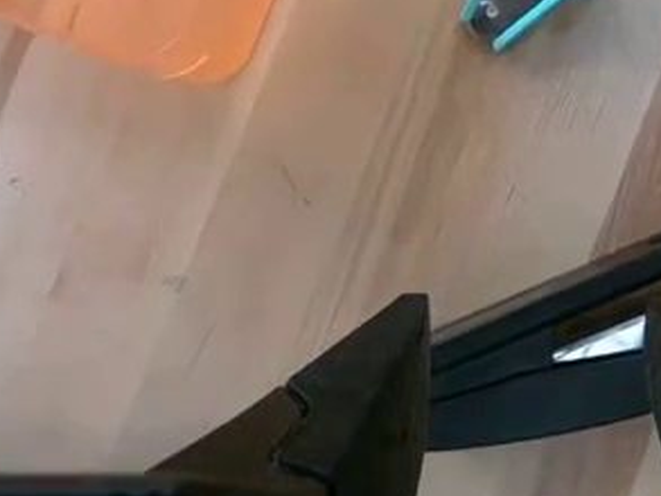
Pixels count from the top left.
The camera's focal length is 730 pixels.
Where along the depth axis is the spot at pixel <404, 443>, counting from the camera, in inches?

about 3.3 inches

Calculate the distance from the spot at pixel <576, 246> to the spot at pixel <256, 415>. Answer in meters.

about 0.204 meters

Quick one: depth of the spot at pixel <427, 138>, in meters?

about 0.264 meters

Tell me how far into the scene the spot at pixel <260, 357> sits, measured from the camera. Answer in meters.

about 0.277 meters

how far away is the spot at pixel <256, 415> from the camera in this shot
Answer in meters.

about 0.073 meters

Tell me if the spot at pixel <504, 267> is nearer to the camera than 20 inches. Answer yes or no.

yes

